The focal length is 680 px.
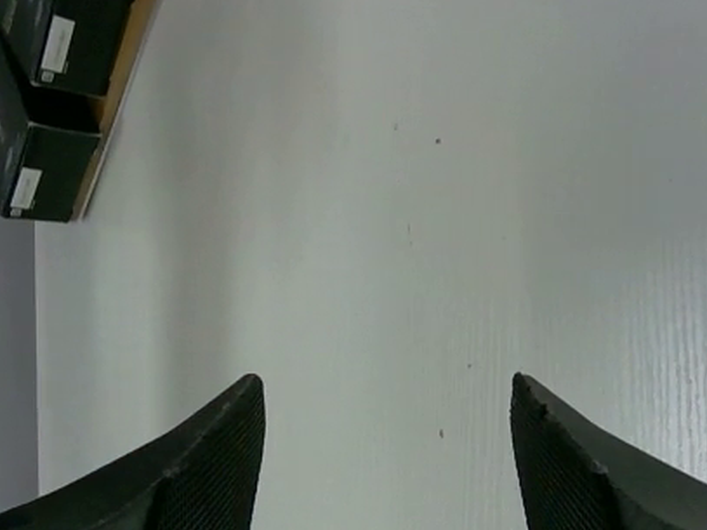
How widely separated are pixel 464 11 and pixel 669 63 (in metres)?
0.103

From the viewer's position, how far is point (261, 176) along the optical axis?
42.6 cm

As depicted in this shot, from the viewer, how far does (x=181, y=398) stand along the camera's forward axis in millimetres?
495

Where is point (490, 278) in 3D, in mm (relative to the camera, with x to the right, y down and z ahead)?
(61, 6, 297)

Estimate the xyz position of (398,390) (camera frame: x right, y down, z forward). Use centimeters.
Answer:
(2.3, 6.3, 33.7)

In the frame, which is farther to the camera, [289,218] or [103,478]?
[289,218]

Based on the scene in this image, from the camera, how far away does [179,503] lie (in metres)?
0.090

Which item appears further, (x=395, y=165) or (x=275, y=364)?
(x=275, y=364)

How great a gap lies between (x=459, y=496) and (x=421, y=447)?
3.0 cm

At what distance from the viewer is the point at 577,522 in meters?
0.092

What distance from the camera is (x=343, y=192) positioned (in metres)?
0.369

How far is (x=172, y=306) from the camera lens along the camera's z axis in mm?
505

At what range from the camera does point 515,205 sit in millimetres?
288

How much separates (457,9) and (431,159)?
0.224ft

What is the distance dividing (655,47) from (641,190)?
0.170ft

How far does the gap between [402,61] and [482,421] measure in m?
0.178

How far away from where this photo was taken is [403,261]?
335 mm

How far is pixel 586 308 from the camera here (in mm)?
263

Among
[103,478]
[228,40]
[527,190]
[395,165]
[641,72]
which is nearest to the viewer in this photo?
[103,478]

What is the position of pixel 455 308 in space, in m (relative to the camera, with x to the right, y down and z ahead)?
(0.048, 0.020, 0.311)

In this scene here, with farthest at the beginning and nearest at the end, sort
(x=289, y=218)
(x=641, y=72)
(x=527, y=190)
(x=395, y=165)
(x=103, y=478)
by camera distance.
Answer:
(x=289, y=218) > (x=395, y=165) > (x=527, y=190) > (x=641, y=72) > (x=103, y=478)

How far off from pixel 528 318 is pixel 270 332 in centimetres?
18.4

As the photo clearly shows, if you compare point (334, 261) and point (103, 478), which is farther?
point (334, 261)
